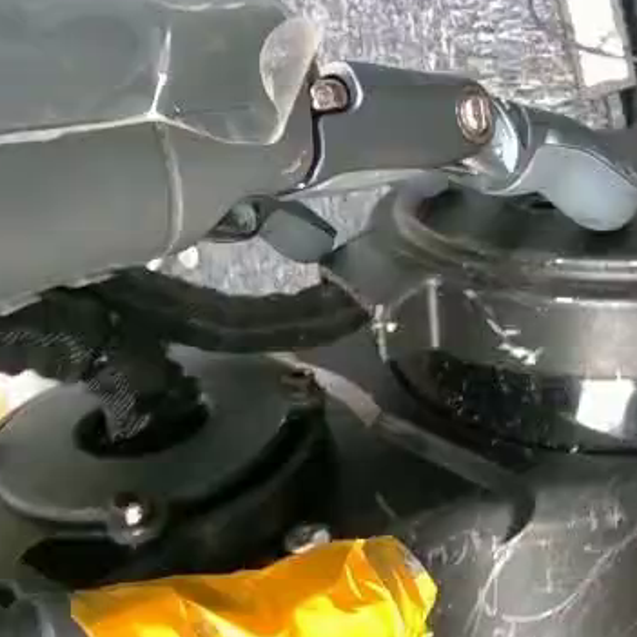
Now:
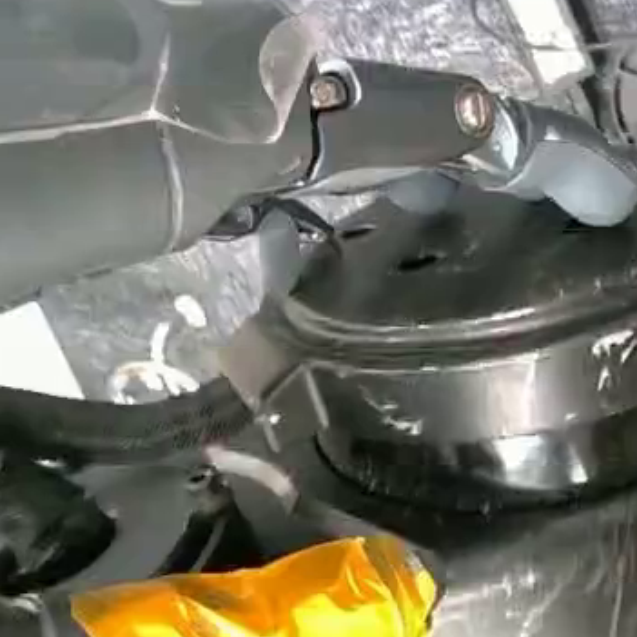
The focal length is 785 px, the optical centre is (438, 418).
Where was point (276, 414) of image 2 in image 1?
[395, 323]
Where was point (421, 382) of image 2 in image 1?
[552, 311]
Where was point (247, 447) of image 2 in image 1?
[334, 358]
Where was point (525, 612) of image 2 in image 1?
[602, 549]
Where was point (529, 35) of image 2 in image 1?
[579, 35]
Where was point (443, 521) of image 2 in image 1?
[532, 453]
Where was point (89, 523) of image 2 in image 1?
[185, 399]
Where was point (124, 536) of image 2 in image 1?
[221, 417]
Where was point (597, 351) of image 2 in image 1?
out of view
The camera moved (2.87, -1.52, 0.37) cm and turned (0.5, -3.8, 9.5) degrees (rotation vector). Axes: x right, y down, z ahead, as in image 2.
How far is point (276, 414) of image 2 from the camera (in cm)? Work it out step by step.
Same point in image 1: (395, 323)
Lens distortion: small
With the camera's turn undone = (395, 323) rotated by (-0.5, 3.8, -9.5) degrees = (432, 334)
Disparity in x = 432 − 276 = 156 px
Pixels from centre = 432 − 438 = -6 px
Depth = (focal length × move right − pixels from centre × move ahead) / disparity = (785 × 2.87 − (-6) × 0.37) / 156 = (2252.95 − (-2.22)) / 156 = 2255.17 / 156 = 14.5 cm
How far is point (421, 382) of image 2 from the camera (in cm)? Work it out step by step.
Same point in image 1: (552, 311)
Lens distortion: small
With the camera's turn undone = (552, 311) rotated by (-0.5, 3.8, -9.5) degrees = (586, 295)
Disparity in x = 586 − 421 = 165 px
Pixels from centre = 586 − 438 = 148 px
Depth = (focal length × move right − pixels from centre × move ahead) / disparity = (785 × 2.87 − 148 × 0.37) / 165 = (2252.95 − 54.76) / 165 = 2198.19 / 165 = 13.3 cm
